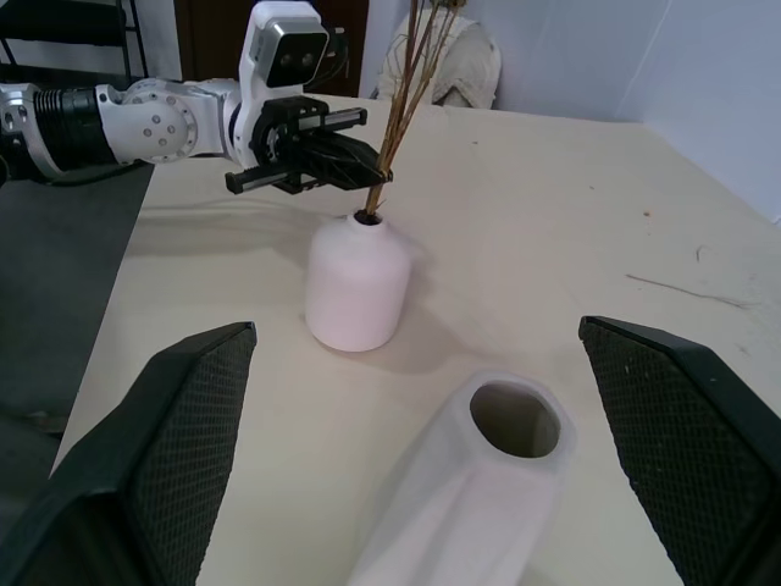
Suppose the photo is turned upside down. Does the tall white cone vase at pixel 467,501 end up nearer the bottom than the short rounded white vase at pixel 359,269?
no
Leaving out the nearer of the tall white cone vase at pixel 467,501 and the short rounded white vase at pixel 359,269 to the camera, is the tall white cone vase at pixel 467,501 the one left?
no
